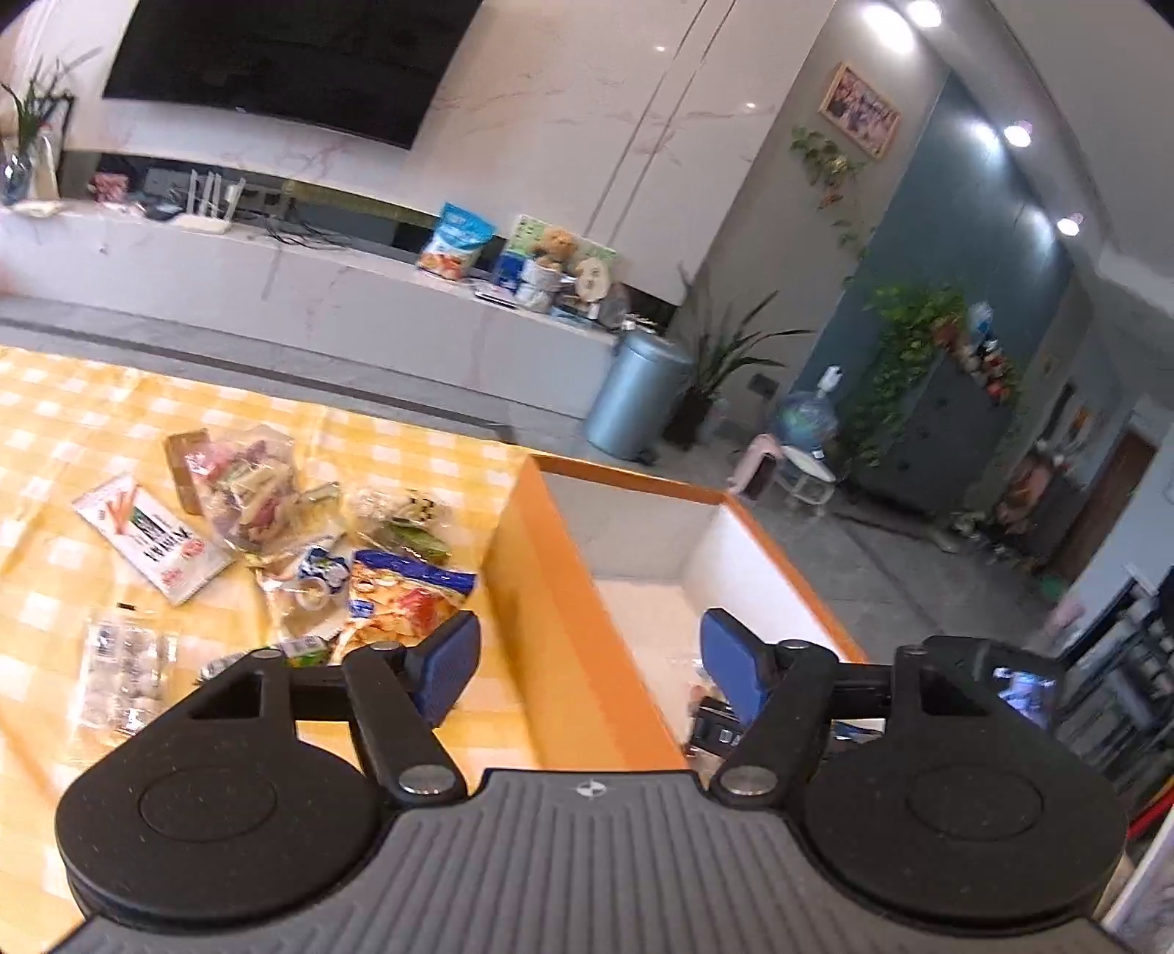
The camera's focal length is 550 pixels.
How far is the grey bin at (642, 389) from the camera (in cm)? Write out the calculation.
Physical span ≈ 24.3 cm
Opposite edges: (604, 382), (672, 411)
Span in pixels = sqrt((672 - 604)^2 + (411 - 382)^2) = 74 px
Depth = focal length * physical span / span in pixels = 550 * 24.3 / 74 = 180.6 cm
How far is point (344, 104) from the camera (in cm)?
122.0
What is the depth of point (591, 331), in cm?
182.0
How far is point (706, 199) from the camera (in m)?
1.84
